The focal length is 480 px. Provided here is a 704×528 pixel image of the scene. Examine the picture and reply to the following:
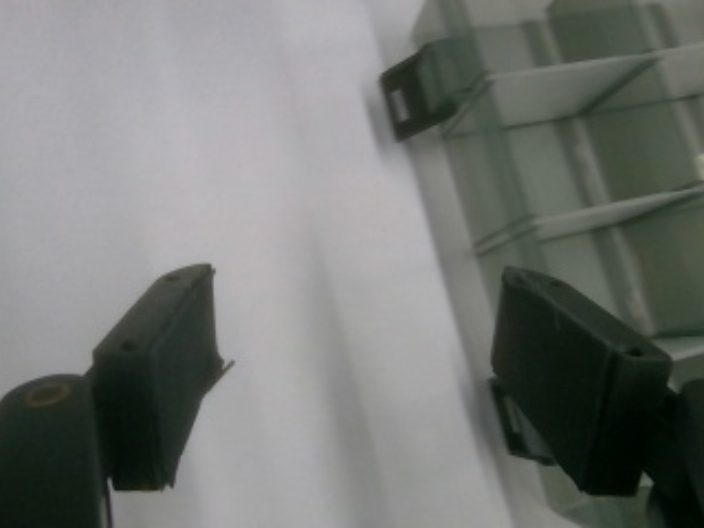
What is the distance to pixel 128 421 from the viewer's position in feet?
0.220

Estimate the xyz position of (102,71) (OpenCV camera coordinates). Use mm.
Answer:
(-93, -72, 169)

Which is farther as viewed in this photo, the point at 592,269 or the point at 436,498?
the point at 592,269

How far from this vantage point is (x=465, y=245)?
0.605ft

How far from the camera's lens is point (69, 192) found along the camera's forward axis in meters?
0.160

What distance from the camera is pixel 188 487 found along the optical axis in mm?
151

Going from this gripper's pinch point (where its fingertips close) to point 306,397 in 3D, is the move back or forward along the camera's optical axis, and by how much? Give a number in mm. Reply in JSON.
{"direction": "forward", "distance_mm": 51}

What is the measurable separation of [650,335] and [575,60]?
11.1 centimetres

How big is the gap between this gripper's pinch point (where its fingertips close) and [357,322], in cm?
6.0

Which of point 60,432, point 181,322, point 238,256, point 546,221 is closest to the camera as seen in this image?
point 60,432

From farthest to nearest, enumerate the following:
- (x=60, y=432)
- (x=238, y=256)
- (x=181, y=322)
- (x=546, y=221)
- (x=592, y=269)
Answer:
(x=592, y=269)
(x=238, y=256)
(x=546, y=221)
(x=181, y=322)
(x=60, y=432)

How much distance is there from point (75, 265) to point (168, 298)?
0.319ft

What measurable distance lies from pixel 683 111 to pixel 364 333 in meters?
0.167

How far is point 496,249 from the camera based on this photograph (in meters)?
0.167

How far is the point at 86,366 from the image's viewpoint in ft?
0.497

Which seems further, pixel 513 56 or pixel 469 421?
pixel 513 56

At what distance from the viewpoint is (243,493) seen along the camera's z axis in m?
0.154

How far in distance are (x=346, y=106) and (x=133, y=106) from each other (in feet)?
0.262

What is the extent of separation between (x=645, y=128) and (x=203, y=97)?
159mm

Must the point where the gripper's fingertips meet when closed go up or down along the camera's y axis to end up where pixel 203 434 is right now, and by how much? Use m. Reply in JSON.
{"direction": "down", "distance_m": 0.048}

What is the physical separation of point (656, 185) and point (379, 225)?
9.7 cm

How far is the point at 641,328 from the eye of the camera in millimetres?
191

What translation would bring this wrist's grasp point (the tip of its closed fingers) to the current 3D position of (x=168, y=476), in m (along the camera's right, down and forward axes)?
(-0.028, 0.025, -0.041)

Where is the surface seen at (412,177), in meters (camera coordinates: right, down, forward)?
(0.023, -0.033, 0.185)

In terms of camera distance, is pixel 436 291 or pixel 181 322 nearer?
pixel 181 322

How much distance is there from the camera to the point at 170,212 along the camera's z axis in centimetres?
16.5

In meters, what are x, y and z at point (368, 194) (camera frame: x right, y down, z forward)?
(0.006, -0.026, 0.181)
